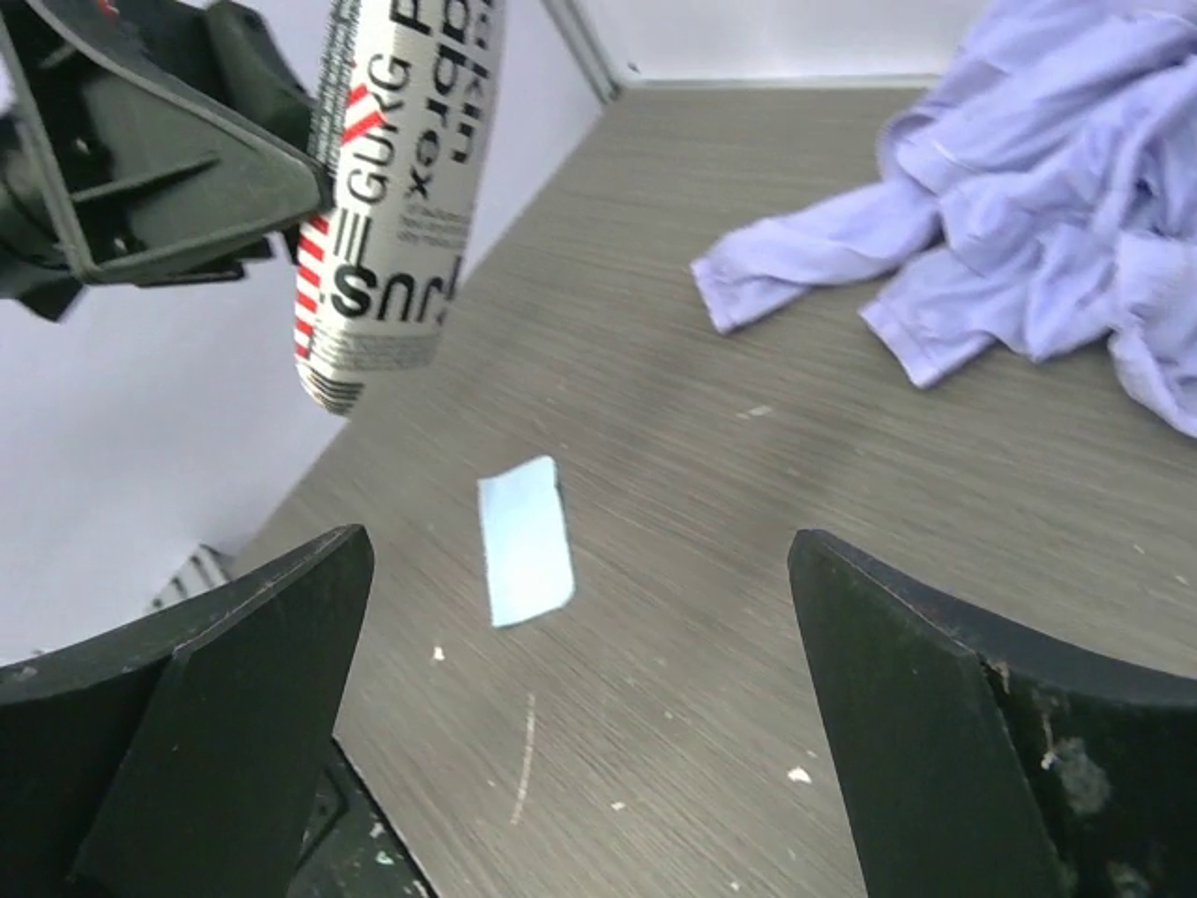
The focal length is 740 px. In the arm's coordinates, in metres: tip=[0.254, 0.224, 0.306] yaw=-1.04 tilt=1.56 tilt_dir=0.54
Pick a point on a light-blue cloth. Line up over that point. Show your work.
Light-blue cloth: at (526, 541)
Where the gripper would land: (876, 834)
Gap right in the picture ≈ -0.206 m
Gap up in the picture ≈ 0.224 m
Picture right, in the arm's axes = (cos(yaw), sin(yaw)) = (cos(-1.04), sin(-1.04)) = (0.506, -0.862)
Picture up, in the arm's axes = (-sin(yaw), cos(yaw)) = (0.862, 0.506)
Move = gap right × picture right + gap up × picture up = -0.206 × (0.506, -0.862) + 0.224 × (0.862, 0.506) = (0.089, 0.291) m
Goal = tip + move = (0.254, 0.224) + (0.089, 0.291) = (0.343, 0.515) m
Length of the move = √(0.089² + 0.291²) = 0.304 m
Lined up already (within 0.02 m)? 0.304 ≥ 0.02, so no
